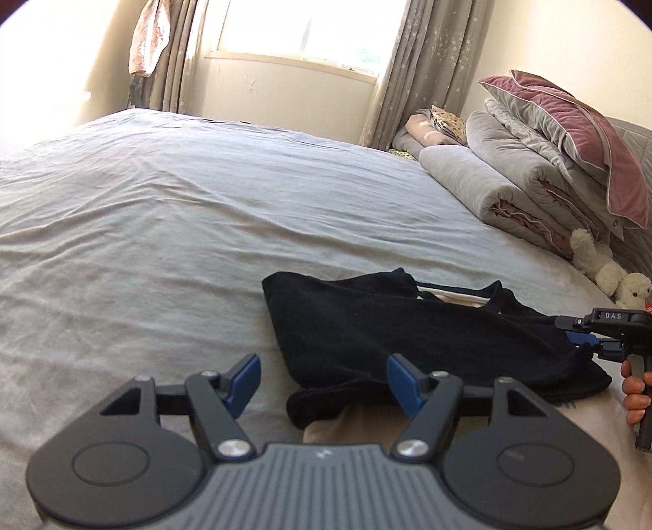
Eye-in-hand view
Prompt: Estimate the distance between the camera and point (566, 353).
Response: approximately 0.276 m

Prompt: Estimate the distance between the camera and point (513, 98).
Response: approximately 0.712 m

Prompt: Estimate the distance between the camera and point (222, 417).
Response: approximately 0.071 m

Prompt: Estimate the distance between the camera and point (289, 355).
Response: approximately 0.199 m

Prompt: Estimate the distance between the camera and point (232, 159).
Response: approximately 0.626 m

Prompt: Estimate the distance between the camera and point (345, 46).
Response: approximately 1.863 m

Prompt: What depth does the camera see point (567, 368) at?
Response: approximately 0.244 m

